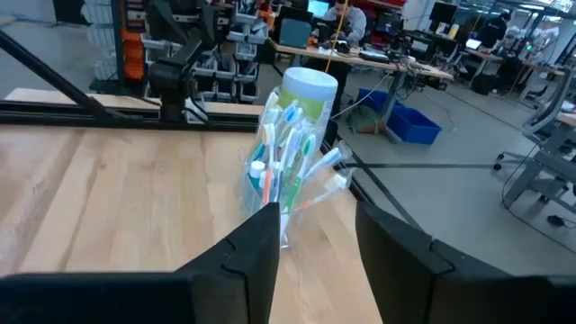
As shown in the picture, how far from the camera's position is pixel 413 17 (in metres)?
4.747

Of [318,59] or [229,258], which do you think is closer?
[229,258]

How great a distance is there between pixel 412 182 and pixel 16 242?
8.110 ft

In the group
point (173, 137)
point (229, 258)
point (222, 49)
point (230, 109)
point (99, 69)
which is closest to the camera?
point (229, 258)

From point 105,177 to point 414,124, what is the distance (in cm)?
326.3

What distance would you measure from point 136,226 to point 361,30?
2.678 meters

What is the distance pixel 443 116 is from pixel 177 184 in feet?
14.433

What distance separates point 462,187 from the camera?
2.518m

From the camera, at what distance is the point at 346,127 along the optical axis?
309.5 cm

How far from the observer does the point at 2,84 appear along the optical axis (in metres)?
2.243

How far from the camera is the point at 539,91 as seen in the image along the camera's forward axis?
18.524ft

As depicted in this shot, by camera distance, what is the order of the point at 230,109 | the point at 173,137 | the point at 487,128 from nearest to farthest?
the point at 173,137 < the point at 230,109 < the point at 487,128

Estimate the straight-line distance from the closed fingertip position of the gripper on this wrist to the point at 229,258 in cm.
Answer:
5.1

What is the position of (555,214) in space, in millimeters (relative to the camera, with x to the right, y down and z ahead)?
(2257, 435, 2446)

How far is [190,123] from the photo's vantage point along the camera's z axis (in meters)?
0.704

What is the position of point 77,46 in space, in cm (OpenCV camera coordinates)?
(-236.6, -130.7, 322.3)

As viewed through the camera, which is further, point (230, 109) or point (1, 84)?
point (1, 84)

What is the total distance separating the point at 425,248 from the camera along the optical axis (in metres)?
0.069

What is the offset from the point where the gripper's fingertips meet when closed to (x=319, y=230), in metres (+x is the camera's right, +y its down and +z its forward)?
(0.042, 0.101, 0.406)

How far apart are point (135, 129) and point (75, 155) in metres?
0.145

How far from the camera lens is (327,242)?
1.630ft

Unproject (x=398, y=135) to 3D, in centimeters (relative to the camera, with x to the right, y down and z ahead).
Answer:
(116.6, -29.8, 311.9)

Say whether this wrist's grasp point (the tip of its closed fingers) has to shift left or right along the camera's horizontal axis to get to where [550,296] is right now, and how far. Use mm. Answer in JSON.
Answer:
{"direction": "right", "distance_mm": 21}

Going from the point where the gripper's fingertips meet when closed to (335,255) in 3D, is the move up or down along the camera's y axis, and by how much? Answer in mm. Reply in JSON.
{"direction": "down", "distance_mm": 132}

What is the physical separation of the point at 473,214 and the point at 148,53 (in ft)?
8.749

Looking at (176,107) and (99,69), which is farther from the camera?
(99,69)

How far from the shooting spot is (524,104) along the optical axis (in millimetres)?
5615
